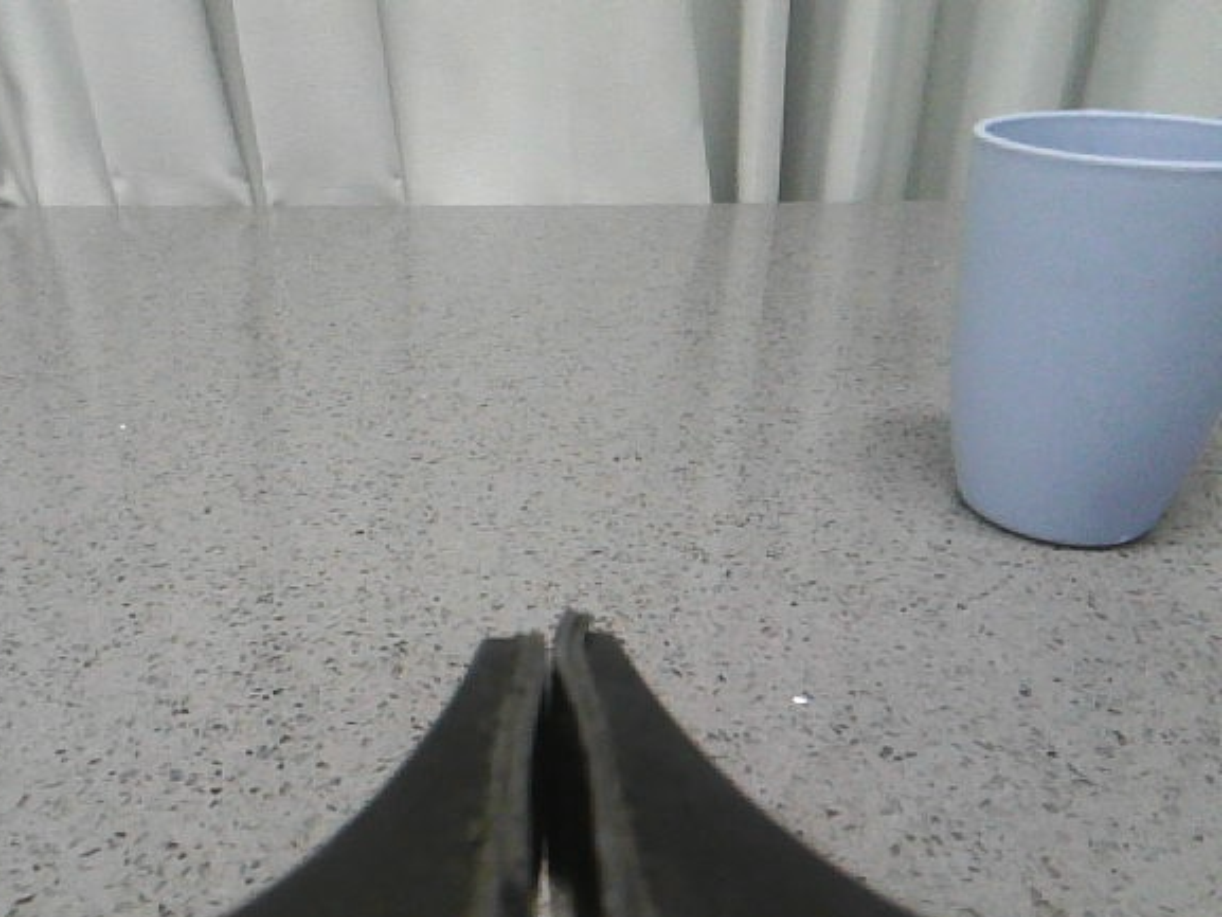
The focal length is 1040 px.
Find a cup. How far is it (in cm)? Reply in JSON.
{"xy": [1087, 337], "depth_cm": 25.4}
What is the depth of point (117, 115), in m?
0.627
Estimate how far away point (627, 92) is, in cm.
63.1
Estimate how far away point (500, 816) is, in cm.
7.9
